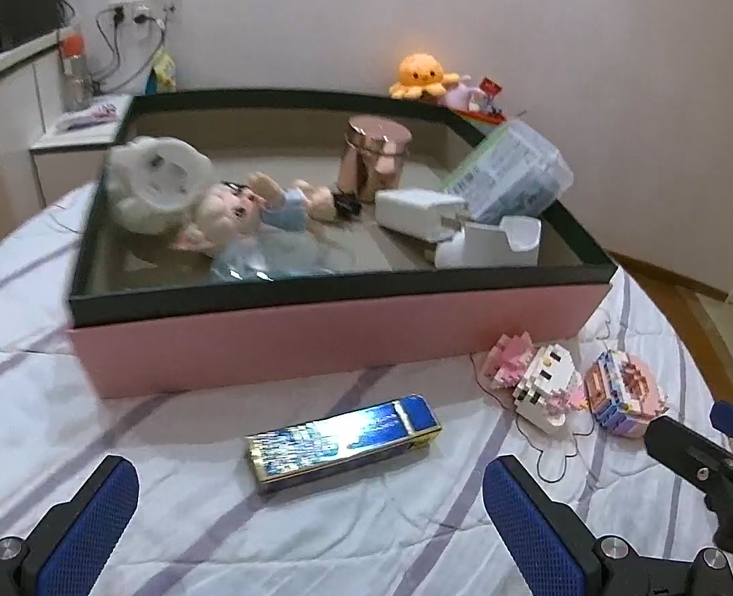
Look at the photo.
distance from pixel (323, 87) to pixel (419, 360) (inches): 50.8
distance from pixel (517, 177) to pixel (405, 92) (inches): 40.8
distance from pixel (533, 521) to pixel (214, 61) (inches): 56.3
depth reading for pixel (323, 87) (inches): 49.6
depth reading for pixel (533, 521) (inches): 3.1
